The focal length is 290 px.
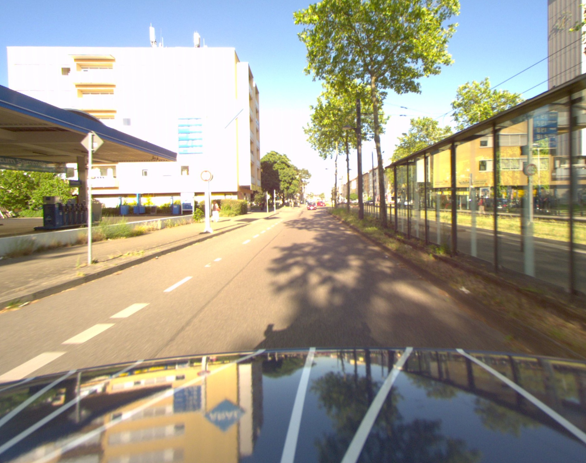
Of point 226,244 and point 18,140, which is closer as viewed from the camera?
point 226,244

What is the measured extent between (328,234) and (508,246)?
809 centimetres

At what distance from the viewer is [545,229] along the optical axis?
471 inches

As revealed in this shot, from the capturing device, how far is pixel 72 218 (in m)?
18.5

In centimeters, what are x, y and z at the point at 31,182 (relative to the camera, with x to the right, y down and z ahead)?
(-2659, -513, 3097)

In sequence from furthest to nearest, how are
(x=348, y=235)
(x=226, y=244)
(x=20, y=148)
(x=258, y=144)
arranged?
(x=258, y=144)
(x=20, y=148)
(x=348, y=235)
(x=226, y=244)

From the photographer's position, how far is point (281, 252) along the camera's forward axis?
9616 millimetres

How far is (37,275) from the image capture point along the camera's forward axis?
712cm

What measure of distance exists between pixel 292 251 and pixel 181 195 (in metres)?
30.4

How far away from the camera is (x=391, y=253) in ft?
25.6

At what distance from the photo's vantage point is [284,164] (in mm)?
67758

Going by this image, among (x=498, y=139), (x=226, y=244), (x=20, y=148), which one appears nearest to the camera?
(x=498, y=139)

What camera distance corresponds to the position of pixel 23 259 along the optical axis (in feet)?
29.1

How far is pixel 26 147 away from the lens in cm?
1549

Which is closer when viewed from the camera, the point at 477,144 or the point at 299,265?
the point at 477,144

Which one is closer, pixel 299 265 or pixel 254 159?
pixel 299 265

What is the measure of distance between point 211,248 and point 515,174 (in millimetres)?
73579

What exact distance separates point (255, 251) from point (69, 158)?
18004 millimetres

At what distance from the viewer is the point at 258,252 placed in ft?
32.0

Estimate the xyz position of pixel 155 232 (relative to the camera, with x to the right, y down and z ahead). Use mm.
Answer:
(-7238, 16, 15837)

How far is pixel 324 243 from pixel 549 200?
15.4 meters

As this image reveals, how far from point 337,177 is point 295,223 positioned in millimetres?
15904

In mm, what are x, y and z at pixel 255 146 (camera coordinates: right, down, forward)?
(-5143, -11883, 39308)
